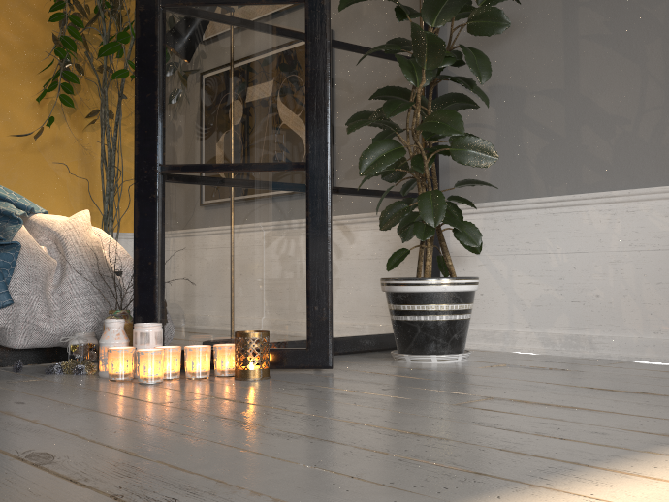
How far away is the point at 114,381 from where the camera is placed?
258cm

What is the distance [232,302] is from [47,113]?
311 cm

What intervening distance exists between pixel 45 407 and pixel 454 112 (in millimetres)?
1463

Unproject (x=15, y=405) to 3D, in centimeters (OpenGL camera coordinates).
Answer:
(-77, -37, -215)

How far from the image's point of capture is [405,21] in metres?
3.61

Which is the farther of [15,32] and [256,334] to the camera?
[15,32]

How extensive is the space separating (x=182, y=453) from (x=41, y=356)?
69.2 inches

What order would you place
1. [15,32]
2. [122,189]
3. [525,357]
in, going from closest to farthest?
[525,357] < [15,32] < [122,189]

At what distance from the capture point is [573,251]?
315 cm

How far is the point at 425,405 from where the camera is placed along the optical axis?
2.01 m

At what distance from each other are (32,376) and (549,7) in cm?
227

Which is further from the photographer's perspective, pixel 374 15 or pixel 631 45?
pixel 374 15

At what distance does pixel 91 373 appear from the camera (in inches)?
110

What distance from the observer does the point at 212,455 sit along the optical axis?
4.95 feet

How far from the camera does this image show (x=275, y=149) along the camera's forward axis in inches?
110

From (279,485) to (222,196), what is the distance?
1625mm

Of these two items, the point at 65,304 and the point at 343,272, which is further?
the point at 343,272

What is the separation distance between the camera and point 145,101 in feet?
9.28

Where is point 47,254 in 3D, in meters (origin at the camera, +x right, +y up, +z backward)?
(-1.01, -0.01, -3.10)

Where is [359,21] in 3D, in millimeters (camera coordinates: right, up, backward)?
(100, 928, -3442)

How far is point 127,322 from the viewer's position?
295cm

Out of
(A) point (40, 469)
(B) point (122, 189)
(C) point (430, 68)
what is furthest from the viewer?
(B) point (122, 189)

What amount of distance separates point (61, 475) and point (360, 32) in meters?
2.46
